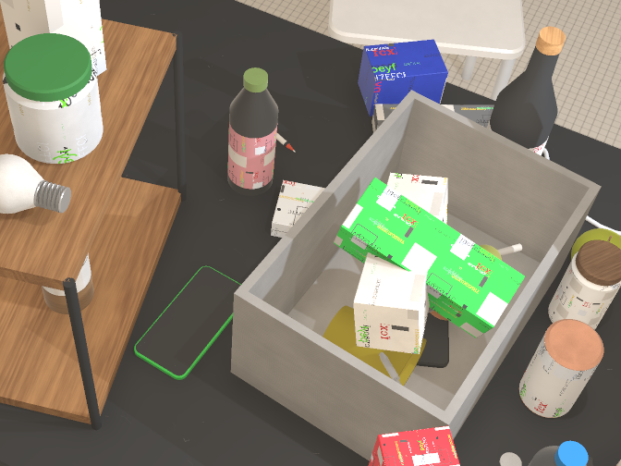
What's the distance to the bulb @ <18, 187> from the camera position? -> About 0.91 metres
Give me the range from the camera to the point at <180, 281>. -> About 1.27 metres
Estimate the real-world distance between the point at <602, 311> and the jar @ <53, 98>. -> About 0.70 metres
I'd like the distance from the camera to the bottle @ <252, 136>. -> About 1.27 metres
